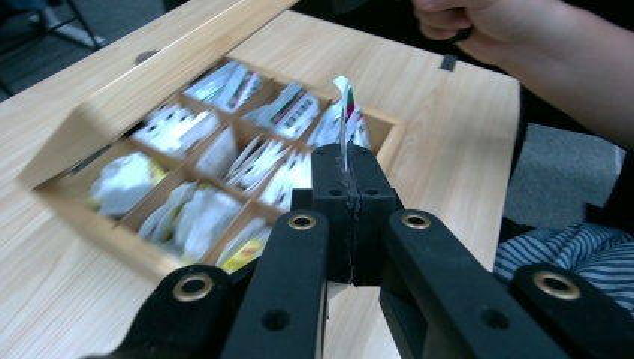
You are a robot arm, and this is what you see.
In this image, the depth of pixel <542, 304> is roughly 5.5cm.
Measured from the camera, the closer of pixel <545, 189> and pixel <355, 87> is pixel <355, 87>.
In this photo, of pixel <331, 90> and pixel <201, 284>, the one closer to the camera is pixel <201, 284>.
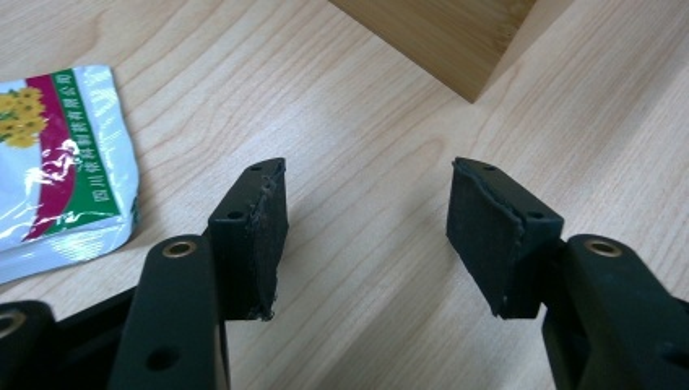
In this image, the depth of the white packet @ <60, 163> is roughly 10.6cm.
Measured from the camera, the closer of pixel <164, 18> and pixel <317, 179> is pixel <317, 179>.
In this photo, of pixel <517, 197> and pixel <355, 241>, the one closer to the camera is pixel <517, 197>.
